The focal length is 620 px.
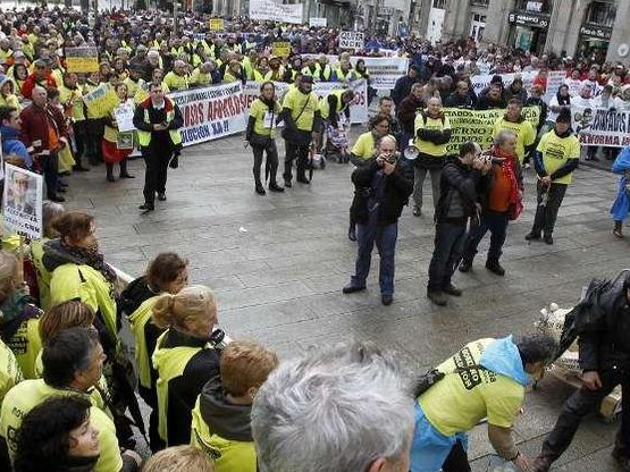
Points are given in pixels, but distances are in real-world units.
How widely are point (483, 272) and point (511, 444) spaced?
4802 millimetres

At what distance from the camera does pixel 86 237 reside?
429cm

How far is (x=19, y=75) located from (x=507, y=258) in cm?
944

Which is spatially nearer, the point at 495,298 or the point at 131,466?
the point at 131,466

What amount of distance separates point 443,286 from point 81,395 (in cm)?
523

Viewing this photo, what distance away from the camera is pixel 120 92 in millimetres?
11169

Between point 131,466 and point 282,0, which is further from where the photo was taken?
point 282,0

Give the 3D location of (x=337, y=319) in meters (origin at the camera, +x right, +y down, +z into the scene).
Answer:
(0.25, 0.90, 6.65)

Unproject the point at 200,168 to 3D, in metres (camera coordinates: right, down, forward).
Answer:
(-2.23, -1.31, 12.07)

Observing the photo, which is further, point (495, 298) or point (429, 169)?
point (429, 169)

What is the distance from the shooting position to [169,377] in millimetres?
3349

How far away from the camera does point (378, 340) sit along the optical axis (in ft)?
20.6

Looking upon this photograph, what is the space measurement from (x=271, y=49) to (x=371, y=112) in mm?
6051

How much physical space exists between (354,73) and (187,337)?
13969 millimetres

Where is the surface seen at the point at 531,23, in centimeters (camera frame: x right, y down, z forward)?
(1268, -1244, 3573)

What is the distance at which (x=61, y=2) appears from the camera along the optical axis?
78.5m

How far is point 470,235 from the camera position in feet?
25.6

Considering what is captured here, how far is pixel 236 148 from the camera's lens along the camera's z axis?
545 inches

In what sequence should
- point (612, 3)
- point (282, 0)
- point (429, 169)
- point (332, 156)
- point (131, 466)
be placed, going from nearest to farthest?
1. point (131, 466)
2. point (429, 169)
3. point (332, 156)
4. point (612, 3)
5. point (282, 0)

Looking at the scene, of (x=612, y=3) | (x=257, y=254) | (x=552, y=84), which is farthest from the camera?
(x=612, y=3)

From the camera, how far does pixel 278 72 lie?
50.9 feet

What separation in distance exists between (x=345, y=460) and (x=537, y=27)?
129ft

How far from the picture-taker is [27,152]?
8.29m
